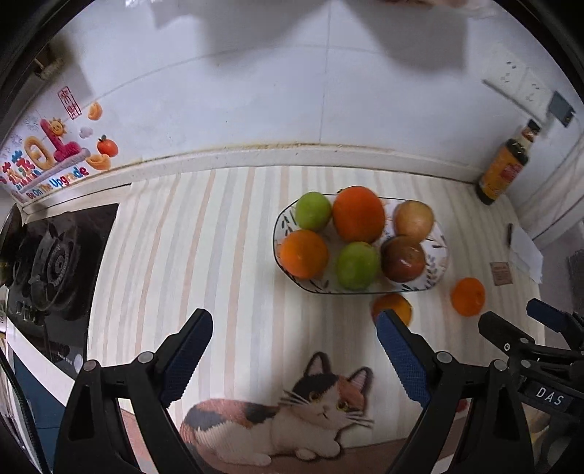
Operator: How far away does pixel (148, 301) sit from the point where this was shot, in inches? Reply in plain English.
Robot: It's 11.9 inches away.
Operator: Give me the depth of pixel (292, 350). Report lengths in inches. Reply in plain English.
Robot: Close to 10.9 inches.
Operator: Estimate the distance from the camera to pixel (229, 309). Report lengths in inches. Reply in plain English.
Robot: About 11.8 inches.
